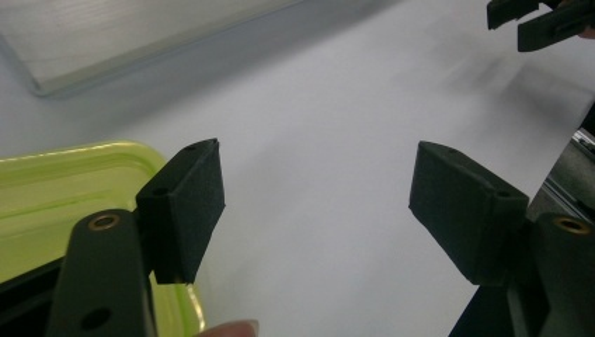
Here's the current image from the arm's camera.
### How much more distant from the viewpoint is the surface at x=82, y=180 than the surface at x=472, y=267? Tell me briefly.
Approximately 2.1 in.

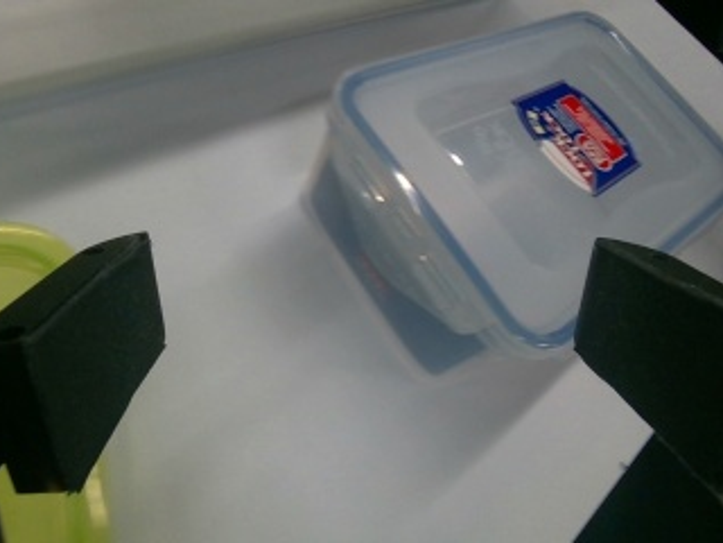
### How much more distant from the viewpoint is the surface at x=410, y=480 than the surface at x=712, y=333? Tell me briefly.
Approximately 4.8 in.

